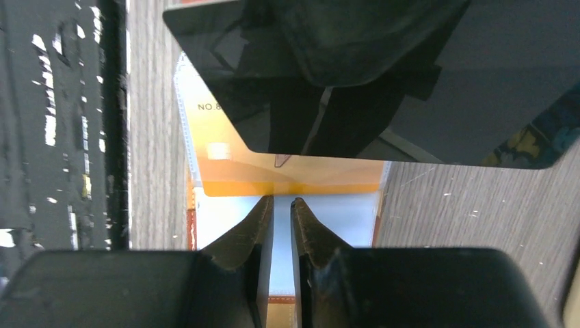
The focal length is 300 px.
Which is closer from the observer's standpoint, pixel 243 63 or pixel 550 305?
pixel 243 63

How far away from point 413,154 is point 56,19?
157 millimetres

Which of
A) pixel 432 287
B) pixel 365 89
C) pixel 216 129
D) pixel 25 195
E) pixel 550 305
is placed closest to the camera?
pixel 432 287

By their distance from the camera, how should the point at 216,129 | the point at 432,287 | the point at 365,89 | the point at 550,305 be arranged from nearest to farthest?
the point at 432,287, the point at 365,89, the point at 216,129, the point at 550,305

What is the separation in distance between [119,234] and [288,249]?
0.10m

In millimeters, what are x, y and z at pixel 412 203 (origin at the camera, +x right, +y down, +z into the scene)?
(72, 21, 167)

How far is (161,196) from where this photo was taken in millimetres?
157

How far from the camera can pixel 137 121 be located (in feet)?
0.48

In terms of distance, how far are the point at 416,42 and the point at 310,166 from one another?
9.2 cm

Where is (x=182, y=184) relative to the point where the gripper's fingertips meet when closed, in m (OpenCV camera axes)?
(-0.052, -0.009, 0.007)

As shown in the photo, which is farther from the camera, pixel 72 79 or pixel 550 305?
pixel 550 305

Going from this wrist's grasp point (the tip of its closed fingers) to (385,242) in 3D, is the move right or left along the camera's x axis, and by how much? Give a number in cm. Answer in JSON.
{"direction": "right", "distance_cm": 6.1}

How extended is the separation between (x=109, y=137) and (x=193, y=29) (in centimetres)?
11.2

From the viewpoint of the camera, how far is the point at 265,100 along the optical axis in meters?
0.07

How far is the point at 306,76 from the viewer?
0.199ft

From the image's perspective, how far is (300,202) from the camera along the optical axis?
132 millimetres

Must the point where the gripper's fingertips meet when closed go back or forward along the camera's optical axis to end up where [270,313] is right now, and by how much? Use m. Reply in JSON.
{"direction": "forward", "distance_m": 0.033}

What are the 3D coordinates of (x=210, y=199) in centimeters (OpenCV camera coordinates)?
(-3.7, 1.5, 14.5)

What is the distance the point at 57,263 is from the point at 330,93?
5.6cm

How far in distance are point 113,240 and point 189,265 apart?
158 millimetres

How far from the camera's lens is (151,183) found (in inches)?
6.09

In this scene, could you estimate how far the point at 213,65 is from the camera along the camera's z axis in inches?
2.65

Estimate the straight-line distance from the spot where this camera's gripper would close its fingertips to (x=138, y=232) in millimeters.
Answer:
82

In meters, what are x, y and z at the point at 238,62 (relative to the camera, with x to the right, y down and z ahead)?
(-0.011, -0.023, 0.065)

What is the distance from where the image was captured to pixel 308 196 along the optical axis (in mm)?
144

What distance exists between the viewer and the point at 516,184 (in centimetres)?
16.7

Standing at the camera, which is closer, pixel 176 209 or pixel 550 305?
pixel 176 209
